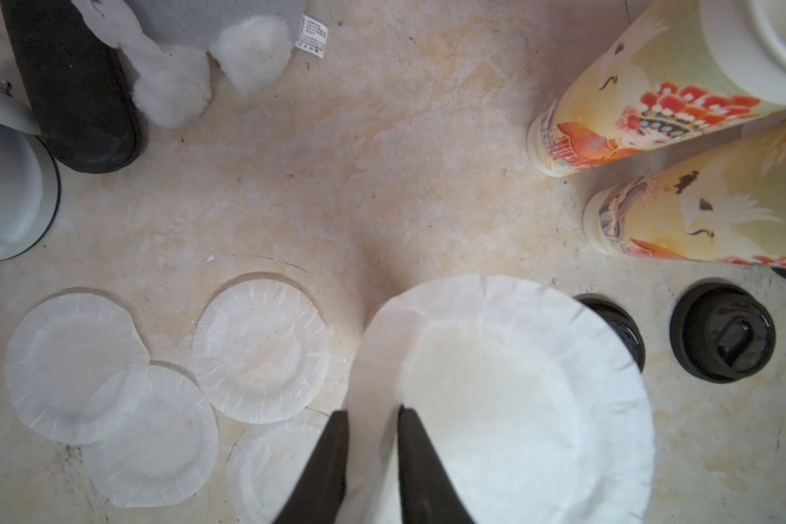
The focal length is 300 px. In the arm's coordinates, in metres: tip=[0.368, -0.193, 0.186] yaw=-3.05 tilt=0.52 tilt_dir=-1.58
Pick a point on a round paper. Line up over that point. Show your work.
Round paper: pixel (260, 344)
Spot straight below the gripper: (371, 425)
Offset right in the image: about -0.090 m
Offset up in the image: about -0.014 m (measured in the arm's xy plane; from this camera angle, the point appears above the landing spot)
Image right, in the arm's axes = (cos(yaw), sin(yaw)) = (cos(-3.05), sin(-3.05)) = (-0.996, -0.091)
Image up, in the arm's axes = (-sin(yaw), cos(yaw)) = (0.091, -0.996)
Move = offset right * image right + offset up * image up = -0.090 * (-0.996, -0.091) + (-0.014) * (0.091, -0.996) = (0.088, 0.022) m
New position = tip + move = (0.368, -0.193) + (0.088, 0.022) = (0.456, -0.171) m
Distance to move = sqrt(0.088^2 + 0.022^2) = 0.091 m
Lined up to begin with (within 0.02 m)? 0.091 >= 0.02, so no
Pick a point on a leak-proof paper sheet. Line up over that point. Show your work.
Leak-proof paper sheet: pixel (516, 375)
Spot straight below the gripper: (371, 425)
Offset right in the image: about 0.050 m
Offset up in the image: about 0.012 m
Image right, in the arm's axes = (cos(yaw), sin(yaw)) = (cos(-3.05), sin(-3.05)) = (-0.996, -0.091)
Image up, in the arm's axes = (-sin(yaw), cos(yaw)) = (0.091, -0.996)
Move = offset right * image right + offset up * image up = 0.050 * (-0.996, -0.091) + 0.012 * (0.091, -0.996) = (-0.049, -0.017) m
New position = tip + move = (0.368, -0.193) + (-0.049, -0.017) = (0.319, -0.210) m
Distance to move = sqrt((-0.049)^2 + (-0.017)^2) = 0.052 m
Lined up to begin with (within 0.02 m)? 0.052 >= 0.02, so no
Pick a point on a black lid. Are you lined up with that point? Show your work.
Black lid: pixel (720, 324)
Spot straight below the gripper: (371, 425)
Offset right in the image: about 0.330 m
Offset up in the image: about 0.002 m
Image right, in the arm's axes = (cos(yaw), sin(yaw)) = (cos(-3.05), sin(-3.05)) = (-0.996, -0.091)
Image up, in the arm's axes = (-sin(yaw), cos(yaw)) = (0.091, -0.996)
Move = offset right * image right + offset up * image up = 0.330 * (-0.996, -0.091) + 0.002 * (0.091, -0.996) = (-0.328, -0.032) m
New position = tip + move = (0.368, -0.193) + (-0.328, -0.032) = (0.040, -0.225) m
Distance to move = sqrt((-0.328)^2 + (-0.032)^2) = 0.330 m
Lined up (within 0.02 m)? 0.330 >= 0.02, so no
